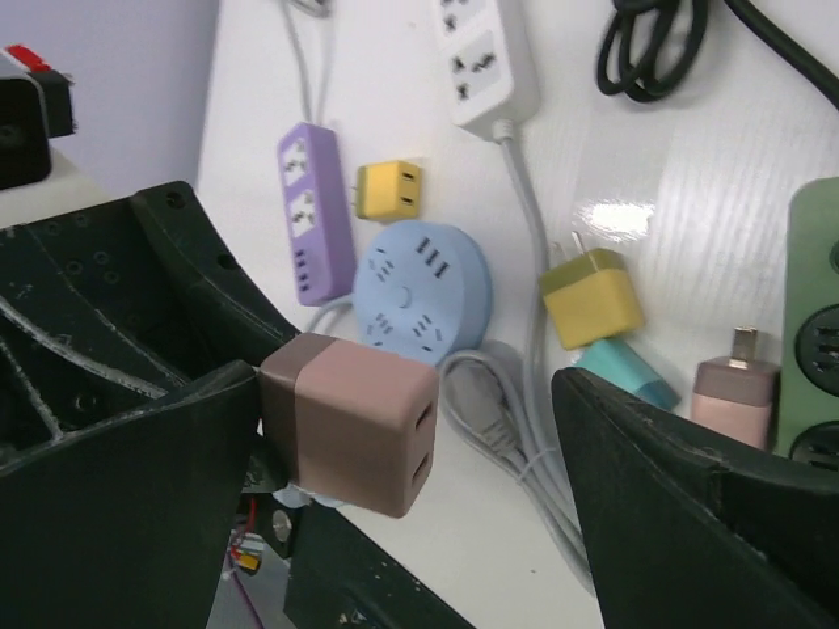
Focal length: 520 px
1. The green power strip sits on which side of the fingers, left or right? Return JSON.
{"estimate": "right"}
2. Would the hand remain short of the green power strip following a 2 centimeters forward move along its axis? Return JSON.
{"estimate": true}
